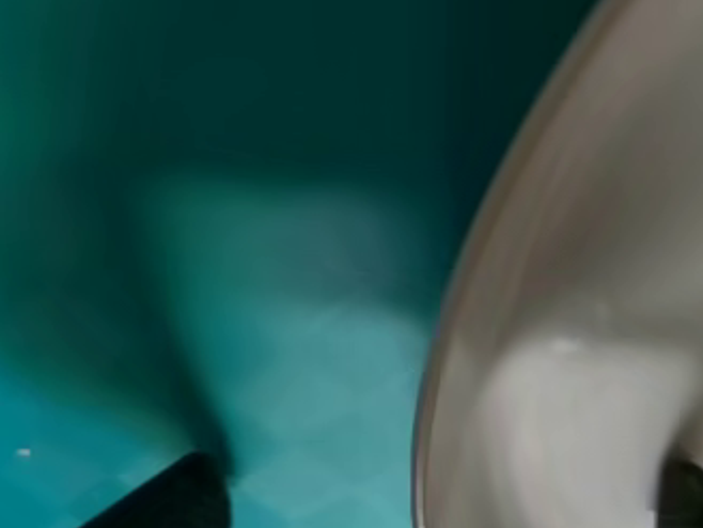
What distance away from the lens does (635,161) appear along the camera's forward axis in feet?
0.219

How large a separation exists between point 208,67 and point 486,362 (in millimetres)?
45

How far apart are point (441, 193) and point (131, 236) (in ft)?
0.115

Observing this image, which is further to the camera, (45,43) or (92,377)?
(92,377)

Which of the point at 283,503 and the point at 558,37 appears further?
the point at 283,503

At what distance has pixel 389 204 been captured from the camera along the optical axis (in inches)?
2.92

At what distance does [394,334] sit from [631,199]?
0.105 ft

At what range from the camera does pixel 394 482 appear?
100 millimetres

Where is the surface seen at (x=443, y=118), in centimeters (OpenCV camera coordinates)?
(0.9, -1.4, 6.8)

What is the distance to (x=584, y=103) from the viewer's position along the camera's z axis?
2.54 inches

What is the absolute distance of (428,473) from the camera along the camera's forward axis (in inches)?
3.63

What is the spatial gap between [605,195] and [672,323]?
0.019m

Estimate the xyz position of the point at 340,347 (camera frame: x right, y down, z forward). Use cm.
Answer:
(-0.1, 1.0, 8.7)

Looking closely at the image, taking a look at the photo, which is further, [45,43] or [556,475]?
[556,475]

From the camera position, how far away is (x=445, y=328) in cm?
8.1

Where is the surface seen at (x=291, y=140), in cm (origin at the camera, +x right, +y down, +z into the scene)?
(-0.6, -1.3, 7.1)

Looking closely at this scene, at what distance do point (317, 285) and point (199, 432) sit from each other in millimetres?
32

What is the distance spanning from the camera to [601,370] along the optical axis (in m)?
0.080

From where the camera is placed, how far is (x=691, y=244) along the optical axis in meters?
0.070

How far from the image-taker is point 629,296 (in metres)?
0.075

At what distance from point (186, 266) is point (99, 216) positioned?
0.035 feet
